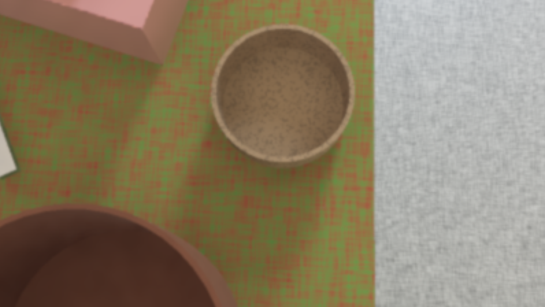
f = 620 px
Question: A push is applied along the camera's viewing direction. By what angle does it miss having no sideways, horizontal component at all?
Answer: Around 11 deg.

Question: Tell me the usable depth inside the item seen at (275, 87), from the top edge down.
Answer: Around 25 mm.

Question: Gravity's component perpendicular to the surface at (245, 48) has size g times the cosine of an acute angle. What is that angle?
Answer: Around 86 deg.

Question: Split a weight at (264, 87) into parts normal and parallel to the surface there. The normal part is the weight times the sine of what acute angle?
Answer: Around 90 deg.

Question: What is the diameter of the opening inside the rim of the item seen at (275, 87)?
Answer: Around 69 mm.

